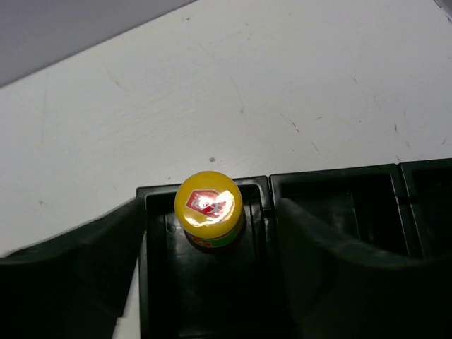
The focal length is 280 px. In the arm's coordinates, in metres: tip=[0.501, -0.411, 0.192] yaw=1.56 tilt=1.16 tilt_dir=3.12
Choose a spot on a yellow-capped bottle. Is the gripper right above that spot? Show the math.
Yellow-capped bottle: at (208, 204)
Spot straight below the gripper: (210, 203)
Gap right in the picture ≈ -0.001 m
Gap up in the picture ≈ -0.004 m
Picture right, in the arm's axes = (cos(yaw), sin(yaw)) = (cos(1.56), sin(1.56)) = (0.011, 1.000)
Picture up, in the arm's axes = (-sin(yaw), cos(yaw)) = (-1.000, 0.011)
Move = gap right * picture right + gap up * picture up = -0.001 * (0.011, 1.000) + (-0.004) * (-1.000, 0.011) = (0.004, -0.001) m
Target = tip + move = (0.501, -0.411) + (0.004, -0.001) = (0.505, -0.412) m
Distance to move = sqrt(0.004^2 + (-0.001)^2) = 0.004 m
Lined up (within 0.02 m)? 0.004 < 0.02, so yes
